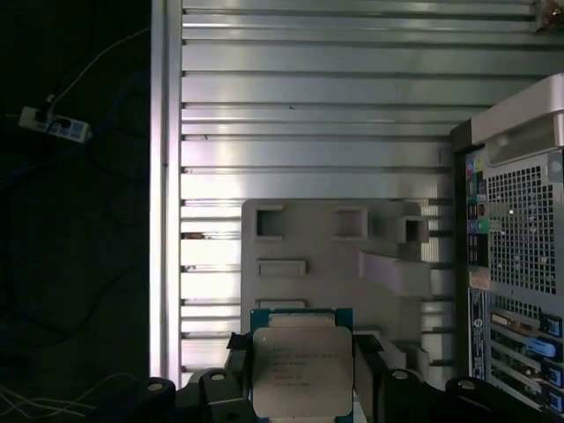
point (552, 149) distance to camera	0.287 m.
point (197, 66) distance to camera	0.427 m.
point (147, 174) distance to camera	1.228 m.
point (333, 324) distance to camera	0.147 m.
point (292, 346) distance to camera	0.142 m.
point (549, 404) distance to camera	0.296 m.
